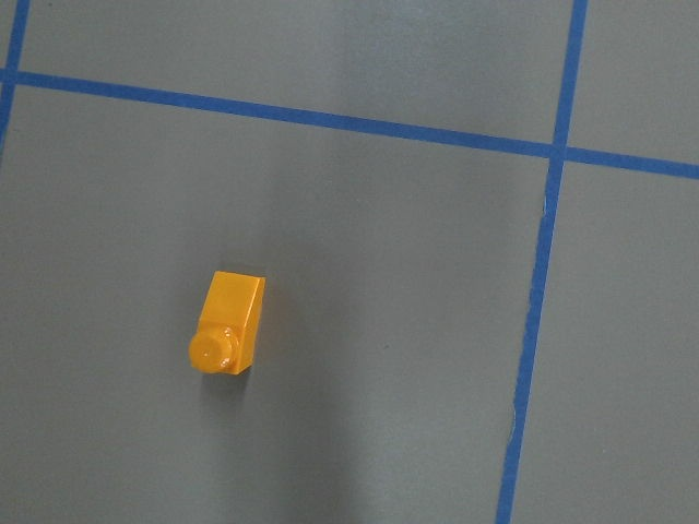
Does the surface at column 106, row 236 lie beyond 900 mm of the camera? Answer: No
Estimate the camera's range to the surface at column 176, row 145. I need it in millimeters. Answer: Around 366 mm
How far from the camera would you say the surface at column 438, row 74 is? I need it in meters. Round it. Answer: Around 0.36 m
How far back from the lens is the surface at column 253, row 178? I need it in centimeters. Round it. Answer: Around 36 cm
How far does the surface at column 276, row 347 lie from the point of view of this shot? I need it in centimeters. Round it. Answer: Around 36 cm
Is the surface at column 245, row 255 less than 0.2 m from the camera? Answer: No
